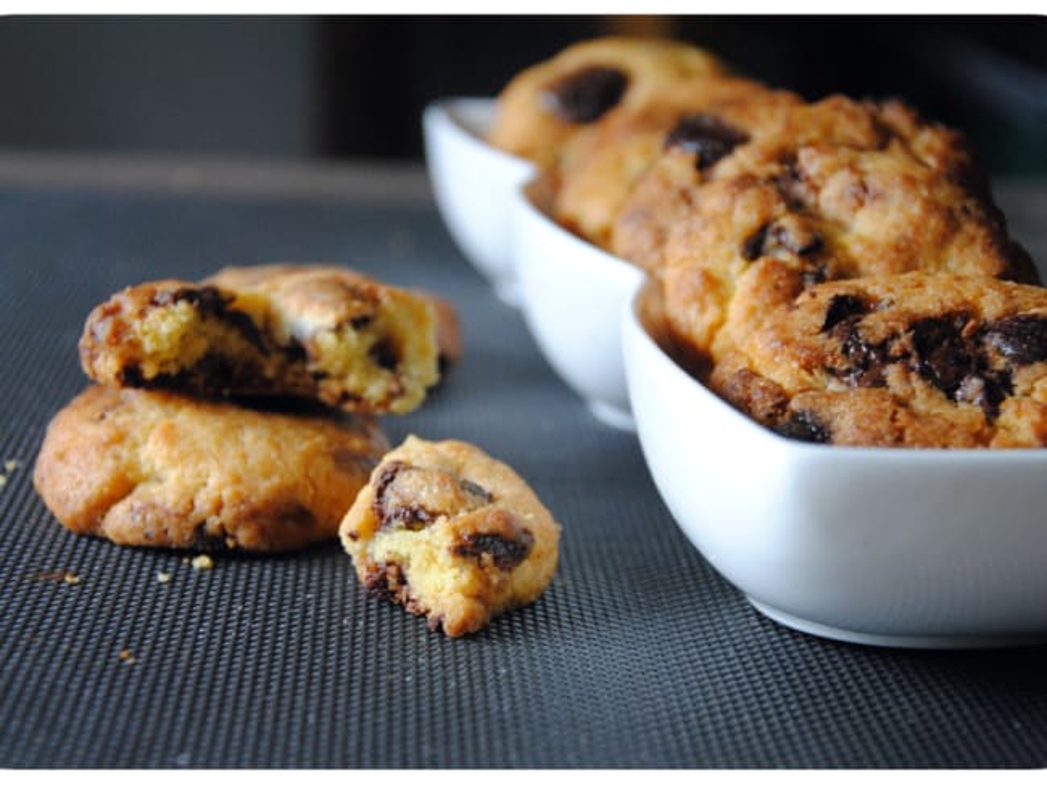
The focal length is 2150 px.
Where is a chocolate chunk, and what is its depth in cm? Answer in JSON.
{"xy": [585, 94], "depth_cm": 52.8}
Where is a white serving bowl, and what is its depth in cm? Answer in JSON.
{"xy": [574, 303], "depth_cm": 44.6}
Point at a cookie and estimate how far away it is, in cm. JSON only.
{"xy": [823, 213], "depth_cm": 41.0}
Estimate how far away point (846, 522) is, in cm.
34.8
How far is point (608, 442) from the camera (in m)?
0.465
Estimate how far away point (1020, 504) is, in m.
0.343
